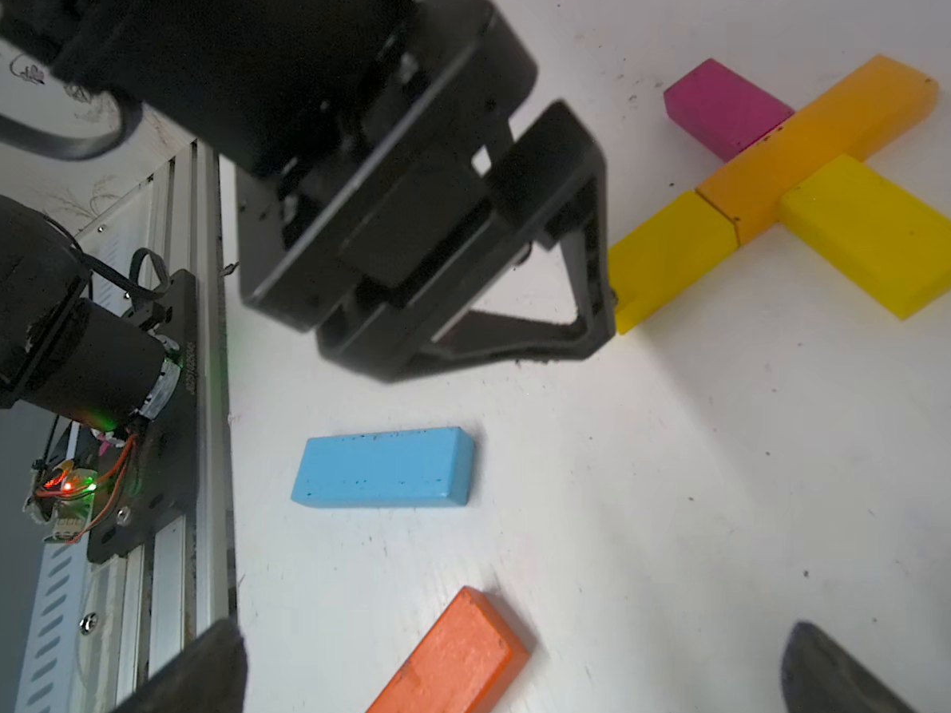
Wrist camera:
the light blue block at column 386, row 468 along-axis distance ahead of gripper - 12.3cm
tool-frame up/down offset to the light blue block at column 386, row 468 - Down by 6.1cm
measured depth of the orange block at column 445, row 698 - 17.8cm
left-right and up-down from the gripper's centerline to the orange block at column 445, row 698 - Left by 1.9cm, down by 8.9cm
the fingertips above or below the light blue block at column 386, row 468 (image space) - Below
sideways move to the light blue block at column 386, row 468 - Left by 5.1cm
